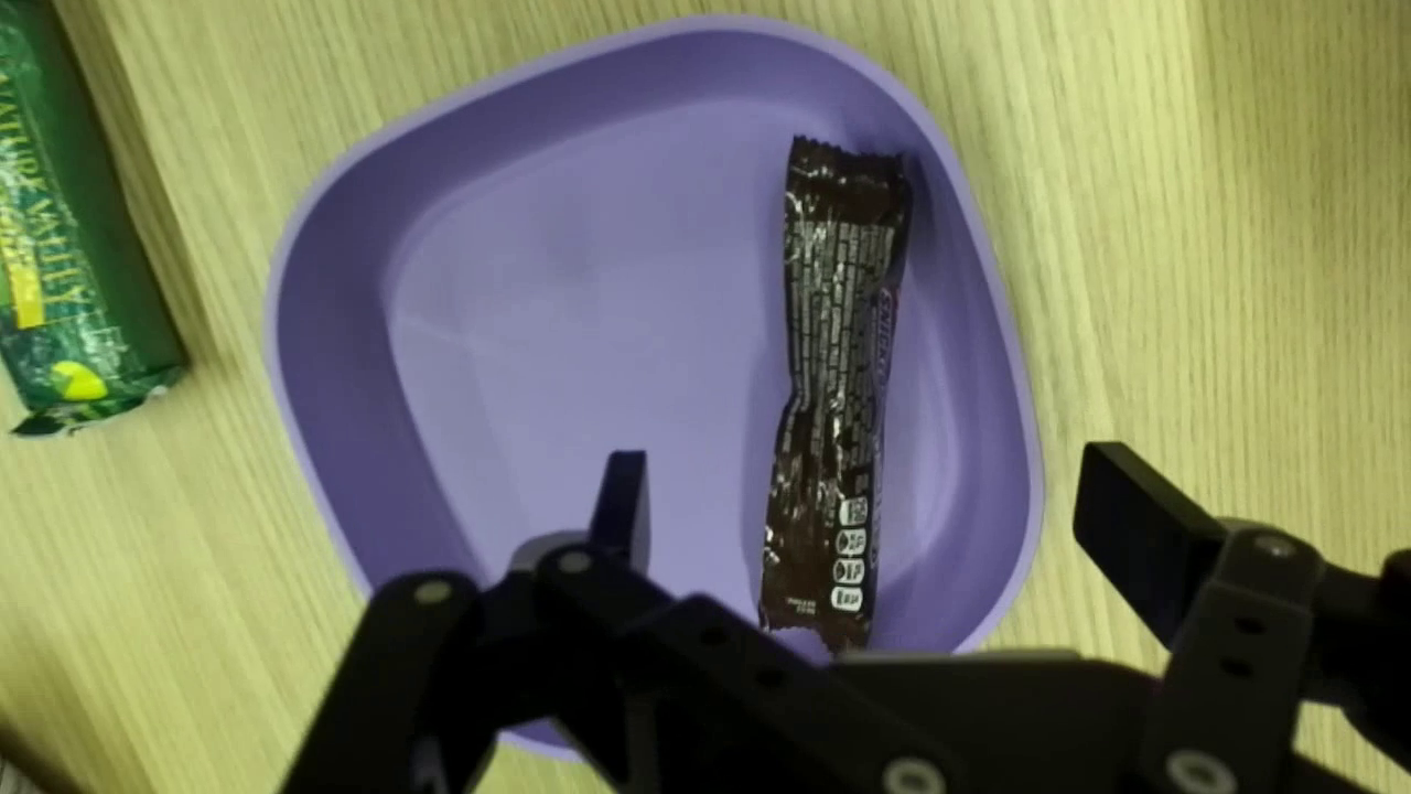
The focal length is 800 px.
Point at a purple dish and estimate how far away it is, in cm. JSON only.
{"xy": [584, 320], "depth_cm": 22.7}
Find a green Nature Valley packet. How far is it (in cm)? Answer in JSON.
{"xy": [77, 232], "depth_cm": 21.3}
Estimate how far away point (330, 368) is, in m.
0.22
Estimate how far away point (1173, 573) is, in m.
0.12
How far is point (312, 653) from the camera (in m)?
0.26
